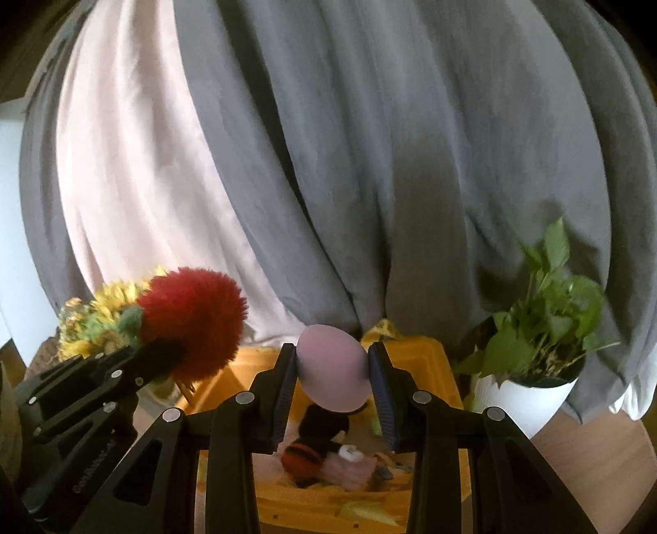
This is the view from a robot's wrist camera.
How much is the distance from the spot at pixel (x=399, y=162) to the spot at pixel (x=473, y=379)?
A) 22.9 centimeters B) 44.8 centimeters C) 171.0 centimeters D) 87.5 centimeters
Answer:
A
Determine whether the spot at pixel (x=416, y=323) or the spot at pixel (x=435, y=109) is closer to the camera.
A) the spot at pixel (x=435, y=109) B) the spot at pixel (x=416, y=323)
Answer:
A
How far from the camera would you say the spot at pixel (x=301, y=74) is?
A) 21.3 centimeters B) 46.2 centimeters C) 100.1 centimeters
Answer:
A
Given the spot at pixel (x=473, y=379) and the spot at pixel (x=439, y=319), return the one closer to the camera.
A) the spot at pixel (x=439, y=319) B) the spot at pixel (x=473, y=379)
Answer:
B
